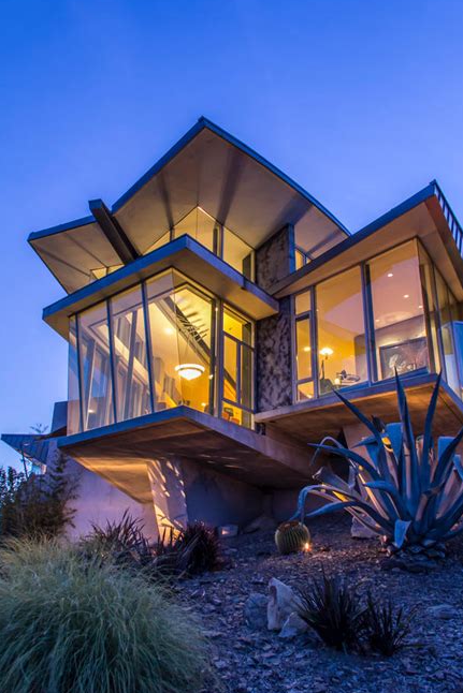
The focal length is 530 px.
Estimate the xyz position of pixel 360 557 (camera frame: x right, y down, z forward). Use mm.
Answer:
(1742, 2851, 7102)

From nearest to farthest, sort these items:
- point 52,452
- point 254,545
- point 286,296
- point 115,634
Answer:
point 115,634
point 254,545
point 286,296
point 52,452

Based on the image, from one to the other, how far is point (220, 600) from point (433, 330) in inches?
274

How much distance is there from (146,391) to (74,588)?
7.23 metres

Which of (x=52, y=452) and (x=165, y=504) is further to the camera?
(x=52, y=452)

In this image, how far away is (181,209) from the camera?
1413cm

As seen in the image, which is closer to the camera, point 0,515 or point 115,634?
point 115,634

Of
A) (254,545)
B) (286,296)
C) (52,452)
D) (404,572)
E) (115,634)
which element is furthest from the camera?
(52,452)

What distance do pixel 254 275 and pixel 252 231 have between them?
47.5 inches

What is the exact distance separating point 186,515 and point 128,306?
4.87 meters

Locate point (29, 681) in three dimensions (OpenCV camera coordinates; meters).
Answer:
(-1.19, 1.98, 3.11)

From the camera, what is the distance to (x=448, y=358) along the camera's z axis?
427 inches

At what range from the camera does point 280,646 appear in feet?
13.8

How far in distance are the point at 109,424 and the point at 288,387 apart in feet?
13.5

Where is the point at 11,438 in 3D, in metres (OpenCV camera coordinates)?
(-7.74, 3.22, 18.57)

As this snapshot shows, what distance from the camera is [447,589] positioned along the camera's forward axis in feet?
18.0

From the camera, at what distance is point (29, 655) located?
3222 millimetres

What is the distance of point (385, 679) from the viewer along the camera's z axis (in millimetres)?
3511

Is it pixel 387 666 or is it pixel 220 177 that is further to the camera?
pixel 220 177

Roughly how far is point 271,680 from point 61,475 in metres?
12.2

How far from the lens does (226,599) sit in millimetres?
5724

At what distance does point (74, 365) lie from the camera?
525 inches

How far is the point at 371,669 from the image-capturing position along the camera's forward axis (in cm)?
365
